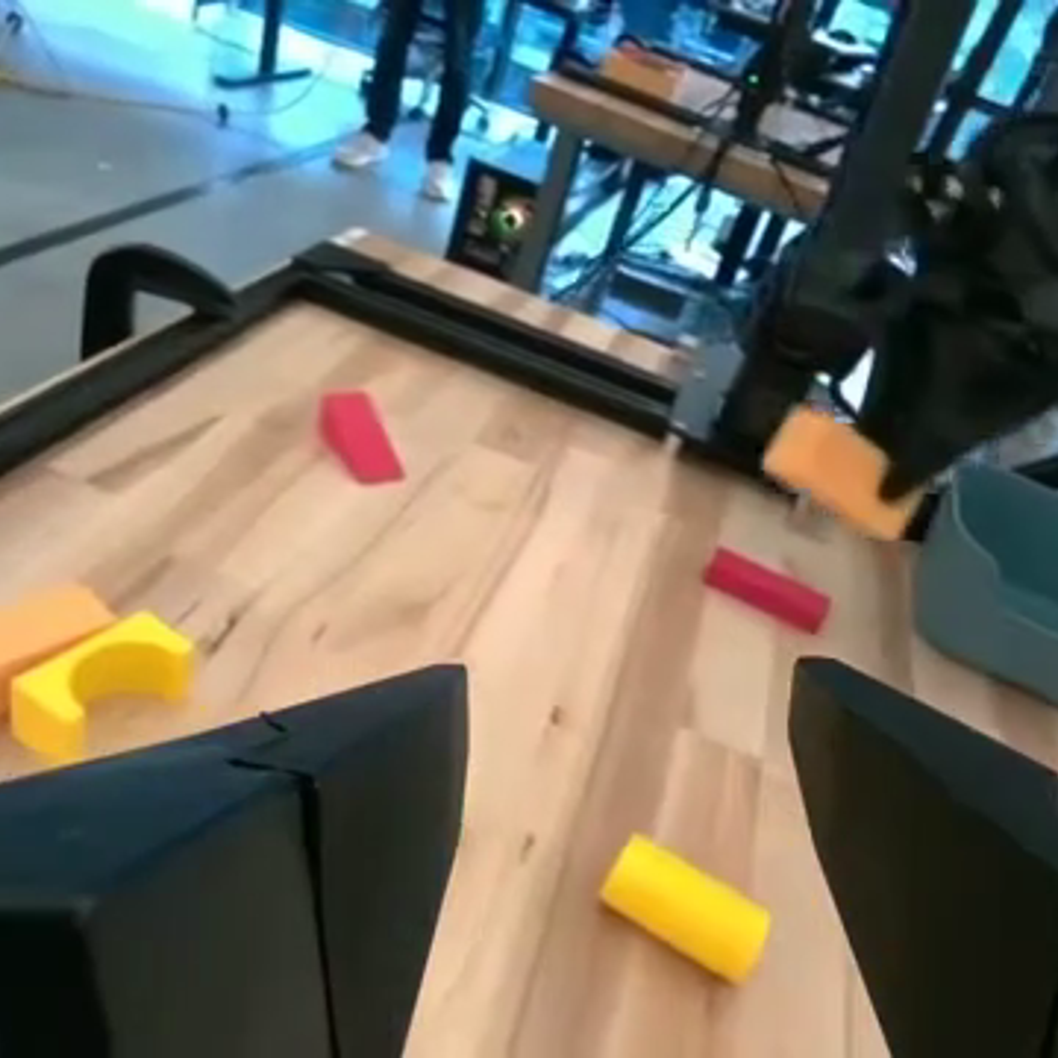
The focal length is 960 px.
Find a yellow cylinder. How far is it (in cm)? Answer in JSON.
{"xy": [683, 906], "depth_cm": 35.8}
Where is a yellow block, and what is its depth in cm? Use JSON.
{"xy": [133, 659], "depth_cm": 38.1}
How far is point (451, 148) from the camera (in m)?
4.28
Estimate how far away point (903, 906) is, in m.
0.08
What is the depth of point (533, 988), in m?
0.34
